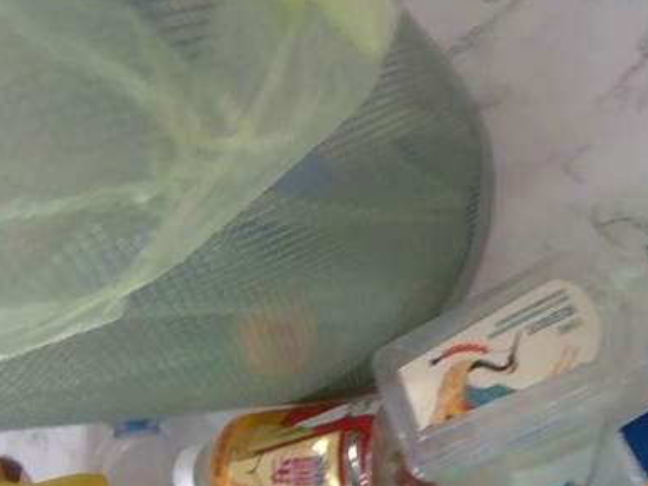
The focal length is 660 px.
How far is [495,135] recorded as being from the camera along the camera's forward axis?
0.321 meters

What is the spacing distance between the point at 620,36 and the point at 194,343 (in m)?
0.232

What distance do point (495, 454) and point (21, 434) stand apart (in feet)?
1.317

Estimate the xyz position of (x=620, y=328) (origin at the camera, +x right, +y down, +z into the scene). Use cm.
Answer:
(9.9, 2.9, 21.4)

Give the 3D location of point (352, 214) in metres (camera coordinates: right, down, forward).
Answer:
(0.010, -0.010, 0.226)

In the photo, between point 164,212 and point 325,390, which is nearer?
point 164,212

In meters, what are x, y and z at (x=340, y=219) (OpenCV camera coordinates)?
(0.006, -0.008, 0.221)

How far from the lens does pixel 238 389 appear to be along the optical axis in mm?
256

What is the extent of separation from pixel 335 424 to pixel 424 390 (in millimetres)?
50

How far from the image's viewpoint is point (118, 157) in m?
0.131

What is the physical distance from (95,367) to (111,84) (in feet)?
0.308

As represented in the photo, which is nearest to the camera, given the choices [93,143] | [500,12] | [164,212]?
[93,143]

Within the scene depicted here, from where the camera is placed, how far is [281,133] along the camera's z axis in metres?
0.163

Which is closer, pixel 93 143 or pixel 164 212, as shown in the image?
pixel 93 143

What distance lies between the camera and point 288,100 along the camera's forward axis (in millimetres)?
163

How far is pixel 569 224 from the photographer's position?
0.946 ft

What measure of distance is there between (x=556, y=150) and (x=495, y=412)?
13.3 cm

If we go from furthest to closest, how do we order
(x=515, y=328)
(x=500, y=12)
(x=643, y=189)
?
(x=500, y=12)
(x=643, y=189)
(x=515, y=328)

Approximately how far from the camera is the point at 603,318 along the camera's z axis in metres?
0.217

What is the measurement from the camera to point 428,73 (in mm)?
270

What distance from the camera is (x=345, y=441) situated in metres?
0.270

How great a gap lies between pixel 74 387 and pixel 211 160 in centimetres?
8.7

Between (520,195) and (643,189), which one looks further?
(520,195)
